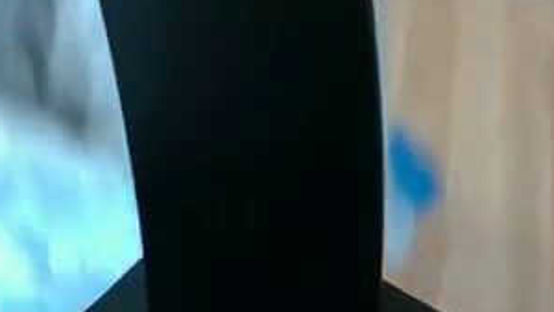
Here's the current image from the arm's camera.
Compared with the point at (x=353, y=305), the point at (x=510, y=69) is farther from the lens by 20.6 inches.
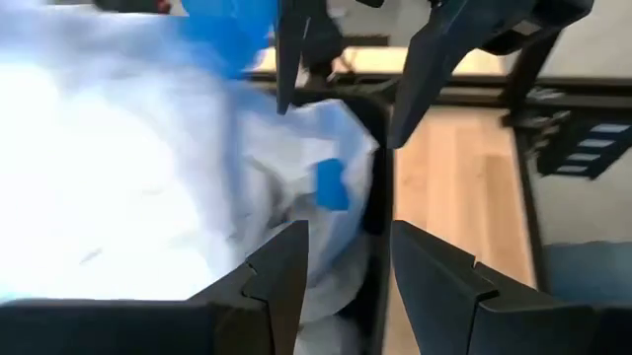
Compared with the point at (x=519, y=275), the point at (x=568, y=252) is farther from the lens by 4.7 inches.
